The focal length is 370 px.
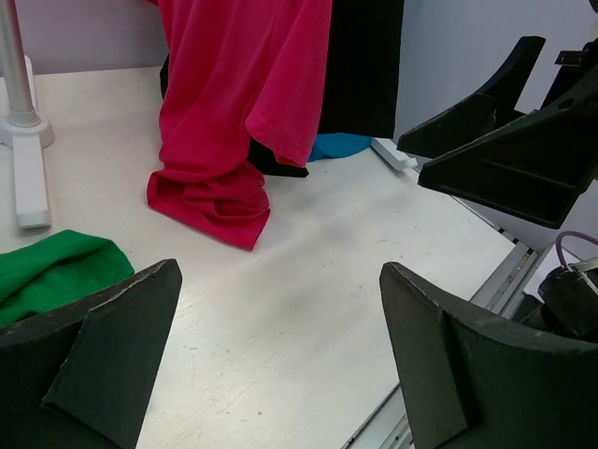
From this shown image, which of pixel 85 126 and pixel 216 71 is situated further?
pixel 85 126

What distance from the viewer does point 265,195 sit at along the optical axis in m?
0.504

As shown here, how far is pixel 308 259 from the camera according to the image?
0.479m

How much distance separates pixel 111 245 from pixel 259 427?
0.217 meters

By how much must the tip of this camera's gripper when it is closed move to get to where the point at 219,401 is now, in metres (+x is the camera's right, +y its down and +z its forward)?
(-0.060, 0.139, 0.178)

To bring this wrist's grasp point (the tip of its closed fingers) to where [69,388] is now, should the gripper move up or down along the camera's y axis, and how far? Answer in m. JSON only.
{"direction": "down", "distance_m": 0.018}

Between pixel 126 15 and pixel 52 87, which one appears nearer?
pixel 52 87

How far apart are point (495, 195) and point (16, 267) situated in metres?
0.336

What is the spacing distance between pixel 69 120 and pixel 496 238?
2.348ft

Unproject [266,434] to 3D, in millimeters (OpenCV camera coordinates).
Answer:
(-22, 181, 320)

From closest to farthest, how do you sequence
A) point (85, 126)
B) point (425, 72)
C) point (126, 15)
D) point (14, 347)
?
point (14, 347) → point (85, 126) → point (126, 15) → point (425, 72)

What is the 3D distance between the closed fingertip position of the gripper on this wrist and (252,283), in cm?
28.5

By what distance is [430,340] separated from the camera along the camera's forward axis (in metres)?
0.097

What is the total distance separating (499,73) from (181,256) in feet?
1.169

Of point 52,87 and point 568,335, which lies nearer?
point 568,335

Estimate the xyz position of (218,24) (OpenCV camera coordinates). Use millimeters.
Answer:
(-90, -247, 442)

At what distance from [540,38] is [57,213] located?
1.613ft

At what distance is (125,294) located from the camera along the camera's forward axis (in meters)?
0.106

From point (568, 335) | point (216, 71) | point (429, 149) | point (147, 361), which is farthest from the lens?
point (216, 71)

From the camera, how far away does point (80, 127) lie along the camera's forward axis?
1.753 feet

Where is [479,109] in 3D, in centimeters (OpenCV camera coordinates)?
(14.4, -9.0, 27.8)

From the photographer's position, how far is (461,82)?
0.667 meters

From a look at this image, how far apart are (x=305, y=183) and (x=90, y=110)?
356 millimetres

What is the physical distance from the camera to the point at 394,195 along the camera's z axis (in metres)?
0.638

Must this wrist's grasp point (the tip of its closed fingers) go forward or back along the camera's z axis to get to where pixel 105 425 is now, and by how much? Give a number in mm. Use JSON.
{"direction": "back", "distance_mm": 56}

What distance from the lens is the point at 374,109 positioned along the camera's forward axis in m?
0.395

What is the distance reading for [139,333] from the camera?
0.114 meters
